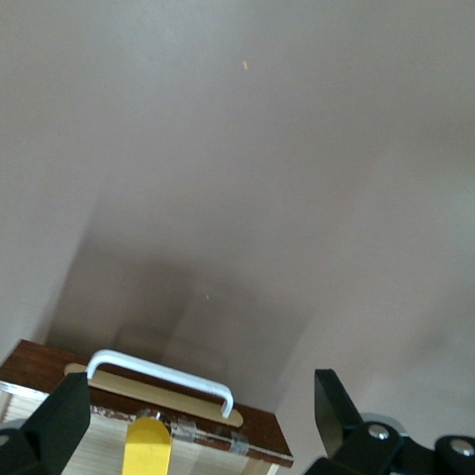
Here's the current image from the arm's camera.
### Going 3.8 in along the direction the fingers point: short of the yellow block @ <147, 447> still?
yep

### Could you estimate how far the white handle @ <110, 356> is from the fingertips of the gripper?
10.7 in

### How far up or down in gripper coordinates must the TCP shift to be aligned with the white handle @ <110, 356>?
3.6 in down

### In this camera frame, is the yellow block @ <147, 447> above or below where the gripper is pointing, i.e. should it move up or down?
down

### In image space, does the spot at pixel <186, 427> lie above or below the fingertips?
below

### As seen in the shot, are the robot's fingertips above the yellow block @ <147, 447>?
yep

